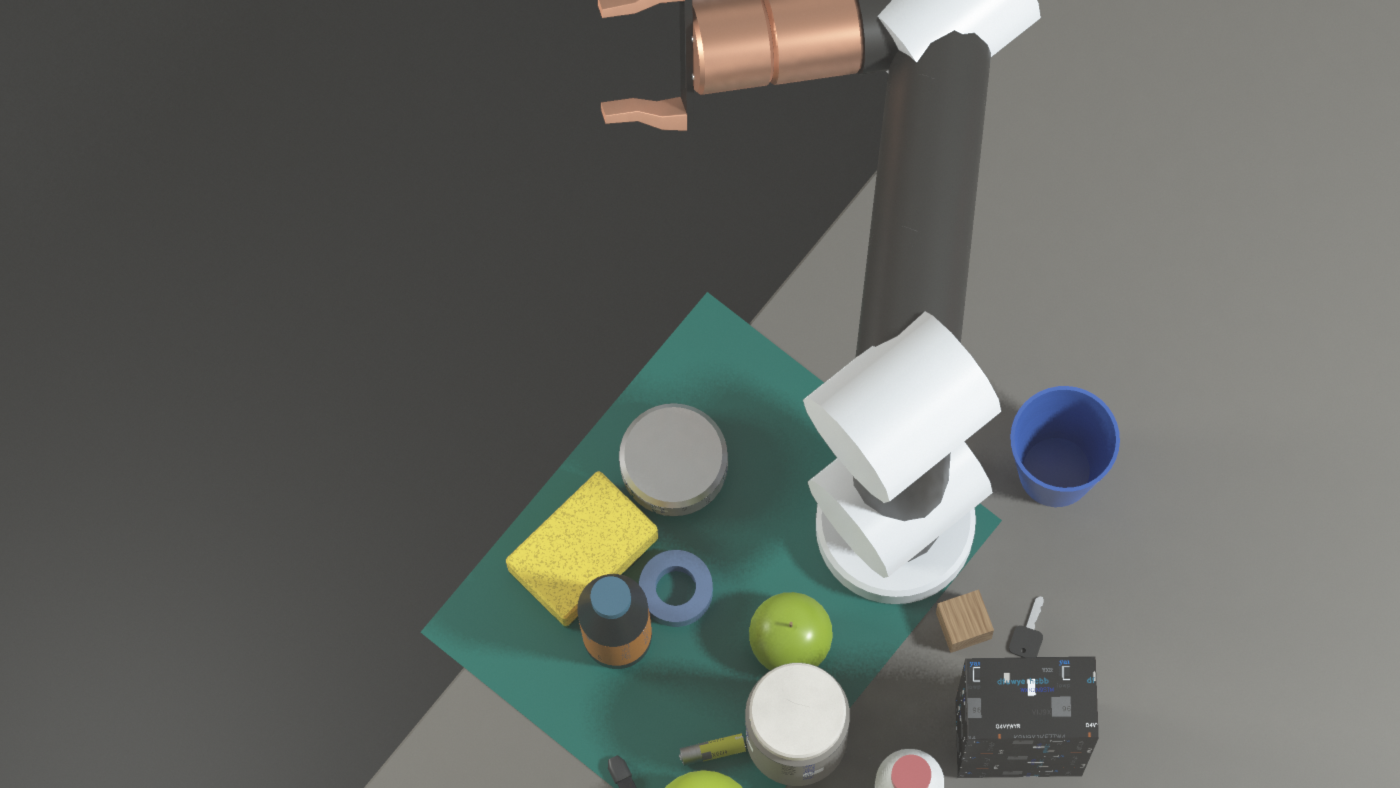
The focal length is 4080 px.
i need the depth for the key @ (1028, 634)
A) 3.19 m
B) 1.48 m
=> A)
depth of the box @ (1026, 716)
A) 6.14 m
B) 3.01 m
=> B)
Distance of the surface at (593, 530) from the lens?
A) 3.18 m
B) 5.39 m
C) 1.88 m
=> A)
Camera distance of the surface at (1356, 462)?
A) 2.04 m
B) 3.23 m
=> B)
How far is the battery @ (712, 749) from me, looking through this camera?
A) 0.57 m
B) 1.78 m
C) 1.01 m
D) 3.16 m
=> D)
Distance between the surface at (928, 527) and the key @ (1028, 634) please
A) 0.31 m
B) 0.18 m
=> B)
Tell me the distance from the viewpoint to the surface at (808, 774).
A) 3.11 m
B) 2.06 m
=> A)
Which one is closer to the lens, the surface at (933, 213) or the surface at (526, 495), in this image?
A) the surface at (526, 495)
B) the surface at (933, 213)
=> B)
